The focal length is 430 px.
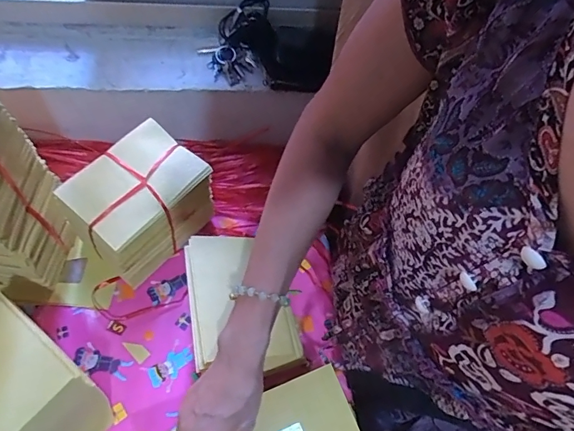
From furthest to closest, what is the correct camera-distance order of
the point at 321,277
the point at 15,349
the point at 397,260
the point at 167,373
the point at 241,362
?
the point at 321,277
the point at 167,373
the point at 15,349
the point at 241,362
the point at 397,260

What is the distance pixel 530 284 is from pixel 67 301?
0.58m

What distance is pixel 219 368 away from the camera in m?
0.40

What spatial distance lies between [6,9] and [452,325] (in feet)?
2.49

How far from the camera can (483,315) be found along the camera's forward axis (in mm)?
242

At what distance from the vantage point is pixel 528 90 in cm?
20.5

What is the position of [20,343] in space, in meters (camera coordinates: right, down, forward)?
(-0.272, 0.130, 0.435)

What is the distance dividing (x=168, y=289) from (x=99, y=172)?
0.19m

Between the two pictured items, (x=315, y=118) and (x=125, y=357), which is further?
(x=125, y=357)

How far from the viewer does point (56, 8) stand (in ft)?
2.14

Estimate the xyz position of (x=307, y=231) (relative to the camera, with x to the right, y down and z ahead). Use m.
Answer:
(0.019, 0.015, 0.401)

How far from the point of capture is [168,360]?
56.9cm

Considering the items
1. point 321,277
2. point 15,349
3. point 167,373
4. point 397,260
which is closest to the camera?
point 397,260

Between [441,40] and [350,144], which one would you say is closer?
[441,40]

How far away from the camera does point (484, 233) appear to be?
0.769 feet

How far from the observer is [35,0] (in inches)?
25.70

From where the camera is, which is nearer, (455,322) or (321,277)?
(455,322)

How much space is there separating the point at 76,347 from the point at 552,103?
592 mm

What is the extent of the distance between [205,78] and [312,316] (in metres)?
0.39

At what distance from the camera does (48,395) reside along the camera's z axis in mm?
410

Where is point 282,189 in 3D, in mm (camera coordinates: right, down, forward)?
(-4, -24, 400)

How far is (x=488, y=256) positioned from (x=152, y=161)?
43.1 centimetres

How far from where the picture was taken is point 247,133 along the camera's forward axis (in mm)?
713
